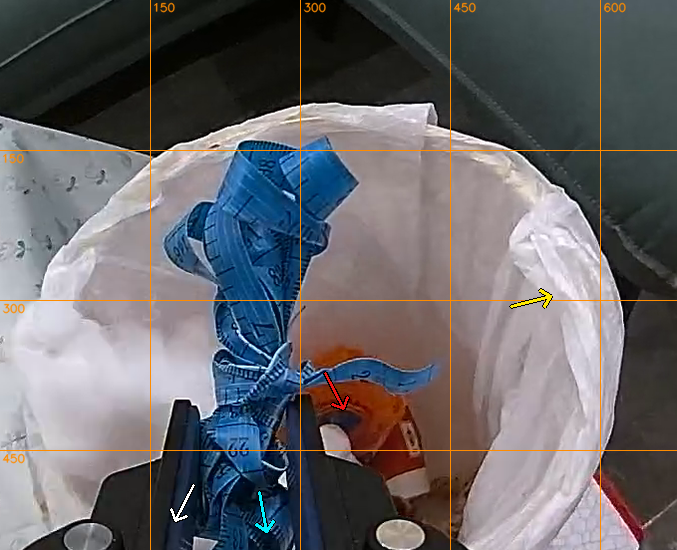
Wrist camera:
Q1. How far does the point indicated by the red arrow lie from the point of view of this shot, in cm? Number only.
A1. 42.0

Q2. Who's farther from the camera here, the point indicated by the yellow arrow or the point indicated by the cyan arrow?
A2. point indicated by the yellow arrow

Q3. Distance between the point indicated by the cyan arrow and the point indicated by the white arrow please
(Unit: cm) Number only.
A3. 3.2

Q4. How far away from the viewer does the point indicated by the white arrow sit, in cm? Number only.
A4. 8.3

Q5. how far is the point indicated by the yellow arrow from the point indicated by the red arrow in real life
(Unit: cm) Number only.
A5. 21.0

